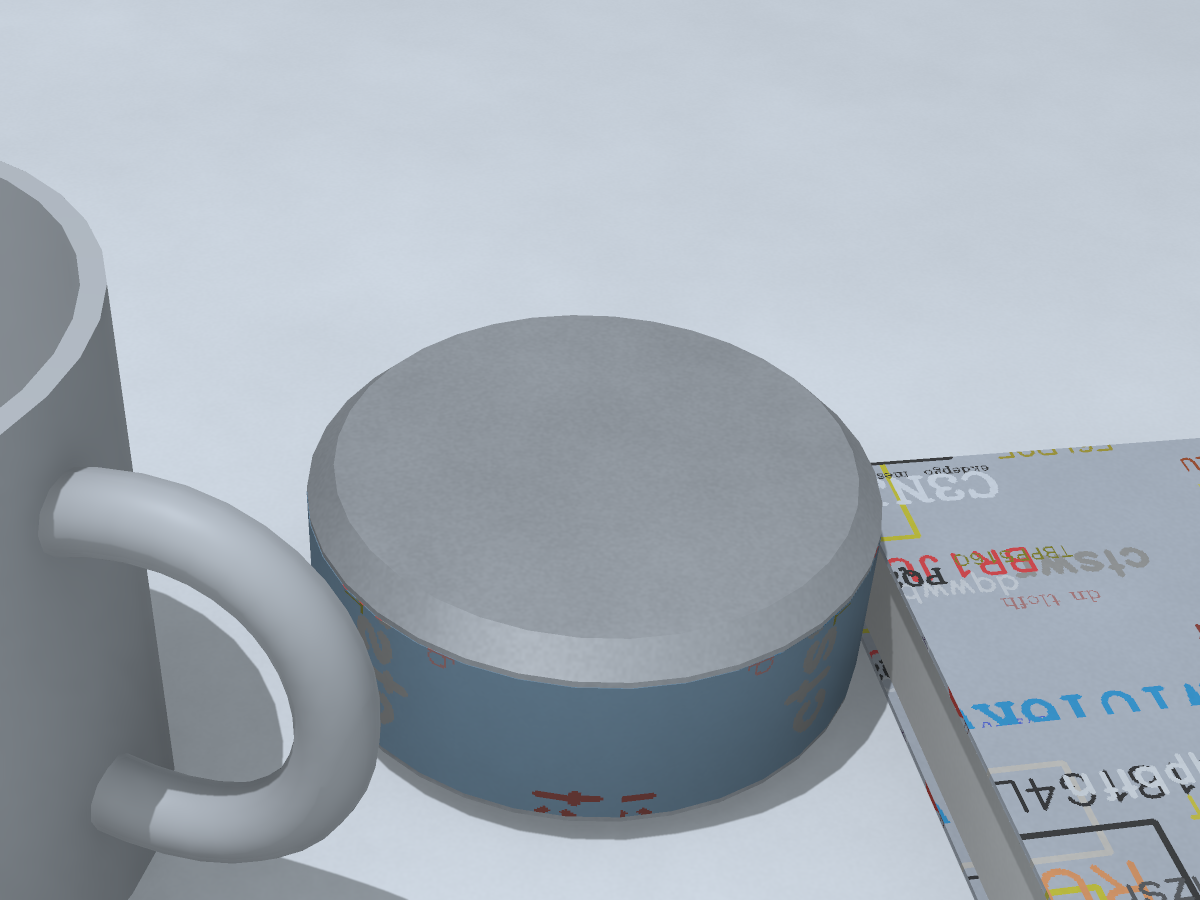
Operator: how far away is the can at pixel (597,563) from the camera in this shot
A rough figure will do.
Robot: About 24 cm.
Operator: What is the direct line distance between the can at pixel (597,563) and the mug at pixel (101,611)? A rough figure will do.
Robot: Roughly 7 cm in a straight line.
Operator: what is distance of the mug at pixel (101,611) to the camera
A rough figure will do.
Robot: Somewhere near 21 cm.
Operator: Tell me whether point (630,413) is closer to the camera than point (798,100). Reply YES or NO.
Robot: YES
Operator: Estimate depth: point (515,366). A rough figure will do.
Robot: 27 cm.
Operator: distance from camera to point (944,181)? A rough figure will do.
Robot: The camera is 40 cm from point (944,181).
